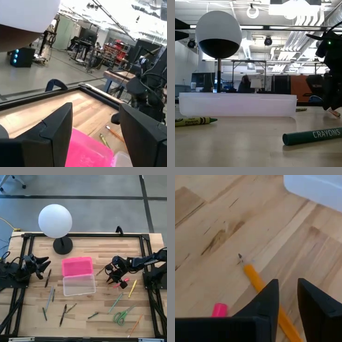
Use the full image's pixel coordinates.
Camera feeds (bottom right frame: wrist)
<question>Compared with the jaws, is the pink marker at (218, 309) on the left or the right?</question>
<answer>Looks like left.</answer>
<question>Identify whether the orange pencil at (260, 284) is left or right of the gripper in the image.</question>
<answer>Left, no doubt.</answer>
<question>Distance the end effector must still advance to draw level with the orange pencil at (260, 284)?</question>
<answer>Roughly 0.8 centimeters ahead of the tips.</answer>
